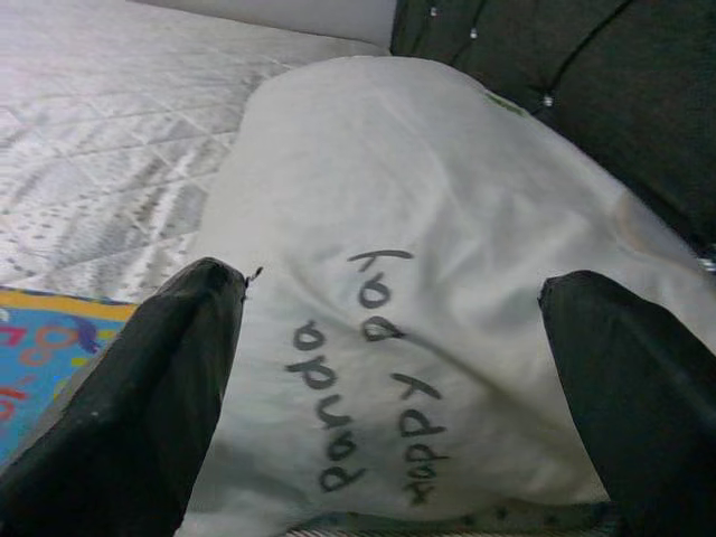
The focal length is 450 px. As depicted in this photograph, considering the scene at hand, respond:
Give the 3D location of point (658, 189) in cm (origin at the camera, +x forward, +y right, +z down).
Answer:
(31.4, 20.6, -5.0)

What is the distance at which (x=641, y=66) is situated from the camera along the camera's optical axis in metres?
0.341

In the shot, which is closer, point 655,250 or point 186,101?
point 655,250

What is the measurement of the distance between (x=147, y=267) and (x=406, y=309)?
0.973 feet

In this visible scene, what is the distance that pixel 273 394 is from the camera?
0.727ft

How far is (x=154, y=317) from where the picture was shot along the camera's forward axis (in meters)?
0.070

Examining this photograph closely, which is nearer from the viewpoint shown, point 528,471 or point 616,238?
point 528,471

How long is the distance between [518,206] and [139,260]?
13.48 inches

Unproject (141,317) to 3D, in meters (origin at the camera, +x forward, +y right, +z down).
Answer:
(0.071, -0.034, 0.009)

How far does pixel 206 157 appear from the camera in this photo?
605mm

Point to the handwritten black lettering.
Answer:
(384, 336)

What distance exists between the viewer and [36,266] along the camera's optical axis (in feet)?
1.276

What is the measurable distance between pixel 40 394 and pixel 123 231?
201 mm

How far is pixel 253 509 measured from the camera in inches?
9.42

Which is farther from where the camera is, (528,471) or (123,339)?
(528,471)

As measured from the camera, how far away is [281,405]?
220 millimetres

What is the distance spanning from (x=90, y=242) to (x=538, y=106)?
0.474m

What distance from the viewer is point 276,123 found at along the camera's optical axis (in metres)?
0.405
